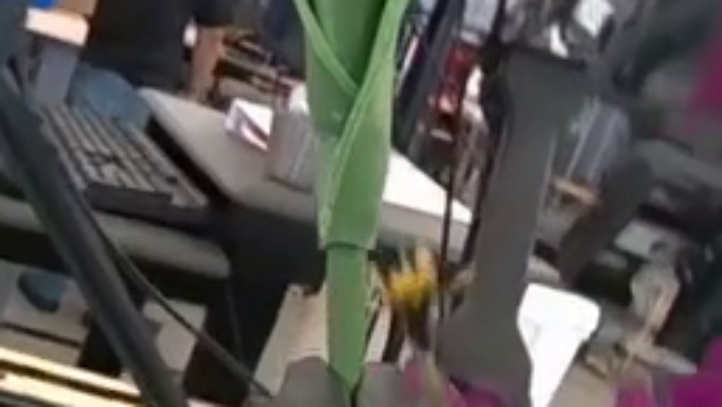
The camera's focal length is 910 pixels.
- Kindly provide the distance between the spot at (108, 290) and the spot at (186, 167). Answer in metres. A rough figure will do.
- 0.57 metres
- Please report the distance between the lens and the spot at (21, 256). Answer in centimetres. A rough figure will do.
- 83 centimetres
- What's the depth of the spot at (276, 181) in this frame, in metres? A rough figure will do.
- 1.04 metres
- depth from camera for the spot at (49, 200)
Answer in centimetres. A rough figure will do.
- 50 centimetres
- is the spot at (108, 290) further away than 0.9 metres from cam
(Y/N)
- N
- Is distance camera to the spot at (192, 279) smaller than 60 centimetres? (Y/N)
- N
